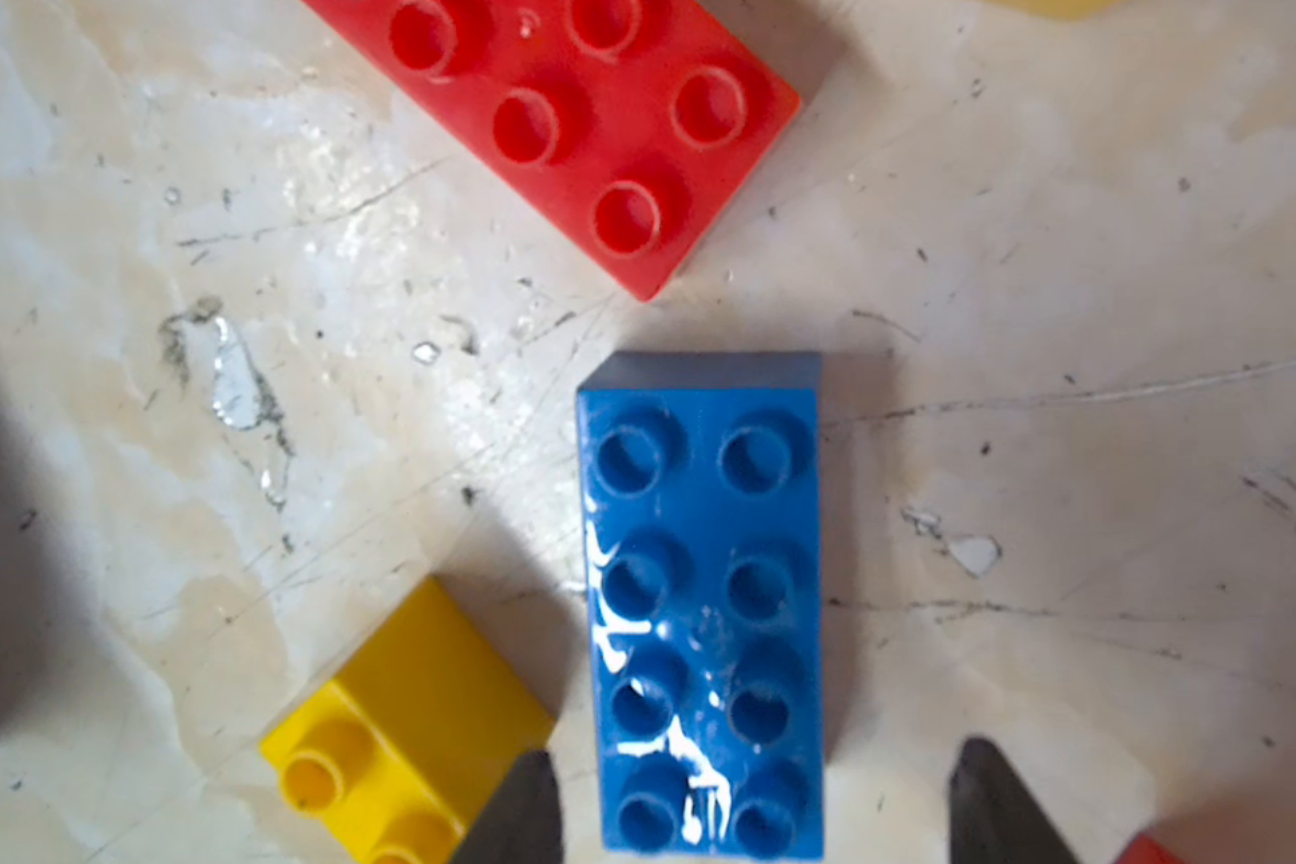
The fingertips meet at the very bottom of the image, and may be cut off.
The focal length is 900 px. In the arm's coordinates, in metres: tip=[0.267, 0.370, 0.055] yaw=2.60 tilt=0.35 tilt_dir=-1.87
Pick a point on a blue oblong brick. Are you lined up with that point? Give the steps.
Blue oblong brick: pixel (704, 615)
Spot straight below the gripper: (756, 691)
Gap right in the image ≈ -0.007 m
Gap up in the image ≈ 0.008 m
Image right, in the arm's axes = (cos(yaw), sin(yaw)) = (cos(2.60), sin(2.60)) = (-0.857, 0.516)
Image up, in the arm's axes = (-sin(yaw), cos(yaw)) = (-0.516, -0.857)
Move = gap right × image right + gap up × image up = -0.007 × (-0.857, 0.516) + 0.008 × (-0.516, -0.857) = (0.002, -0.010) m
Goal = tip + move = (0.267, 0.370) + (0.002, -0.010) = (0.269, 0.360) m
Length of the move = √(0.002² + (-0.010)²) = 0.010 m
Lined up (within 0.02 m)? 0.010 < 0.02, so yes
